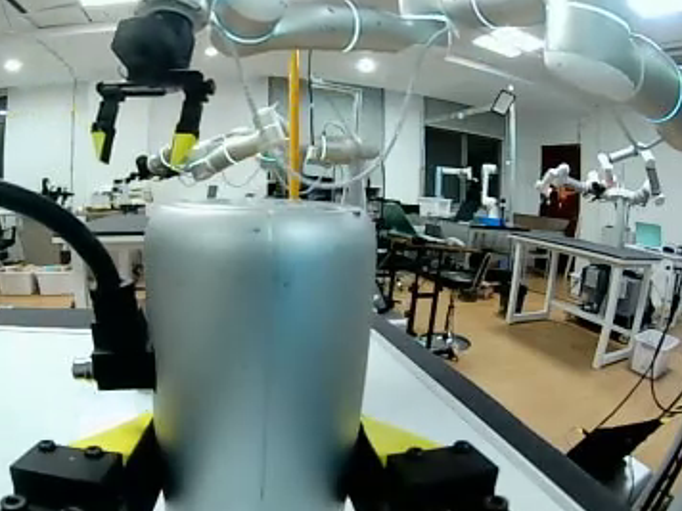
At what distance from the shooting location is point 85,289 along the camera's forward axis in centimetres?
143.6

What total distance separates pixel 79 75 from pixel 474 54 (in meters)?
4.775

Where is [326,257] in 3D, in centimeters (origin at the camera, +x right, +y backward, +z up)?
(-0.3, -8.0, 0.0)

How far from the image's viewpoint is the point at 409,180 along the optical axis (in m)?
5.626

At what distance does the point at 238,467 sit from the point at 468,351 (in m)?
2.737

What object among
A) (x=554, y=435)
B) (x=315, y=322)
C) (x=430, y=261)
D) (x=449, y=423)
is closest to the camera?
(x=315, y=322)

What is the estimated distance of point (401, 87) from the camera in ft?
17.897

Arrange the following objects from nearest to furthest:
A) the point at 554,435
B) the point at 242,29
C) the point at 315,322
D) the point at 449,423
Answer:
the point at 315,322, the point at 449,423, the point at 242,29, the point at 554,435

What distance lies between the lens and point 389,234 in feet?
7.975

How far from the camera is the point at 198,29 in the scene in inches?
16.96

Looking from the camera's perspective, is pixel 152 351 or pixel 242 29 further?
pixel 242 29

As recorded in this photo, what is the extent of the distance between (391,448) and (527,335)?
3.330 meters

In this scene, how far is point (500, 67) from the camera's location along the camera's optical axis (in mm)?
4316

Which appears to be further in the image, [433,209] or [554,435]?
[433,209]

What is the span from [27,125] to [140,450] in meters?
5.811

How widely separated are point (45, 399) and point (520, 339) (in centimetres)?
312.3

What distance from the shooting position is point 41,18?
95.11 inches

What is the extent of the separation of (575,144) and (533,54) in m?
2.324

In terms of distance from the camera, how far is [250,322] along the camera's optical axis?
0.248 ft

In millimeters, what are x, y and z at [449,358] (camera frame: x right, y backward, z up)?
(706, -2462, -639)

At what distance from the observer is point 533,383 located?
2127 mm

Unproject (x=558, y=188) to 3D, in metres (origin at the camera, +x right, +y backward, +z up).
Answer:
(2.006, -3.282, 0.613)
